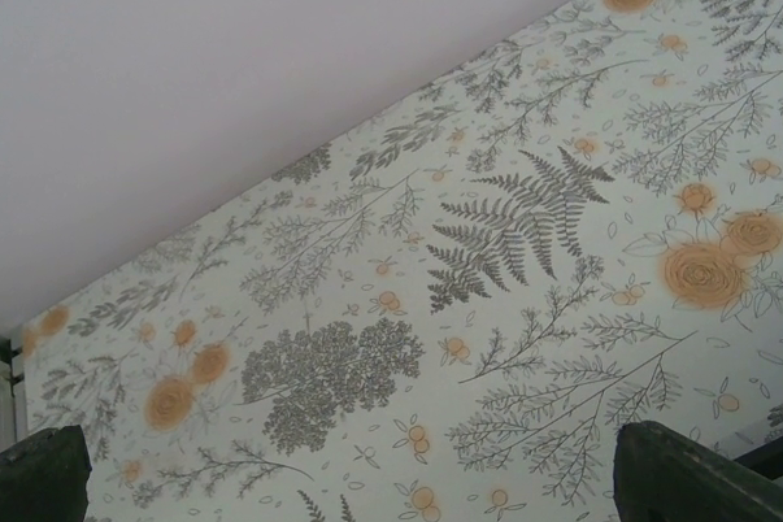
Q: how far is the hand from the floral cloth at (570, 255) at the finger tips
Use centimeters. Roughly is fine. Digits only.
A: 31
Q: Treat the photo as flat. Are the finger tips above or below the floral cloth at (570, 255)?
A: below
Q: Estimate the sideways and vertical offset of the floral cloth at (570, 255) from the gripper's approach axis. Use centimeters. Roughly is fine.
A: right: 15, down: 8
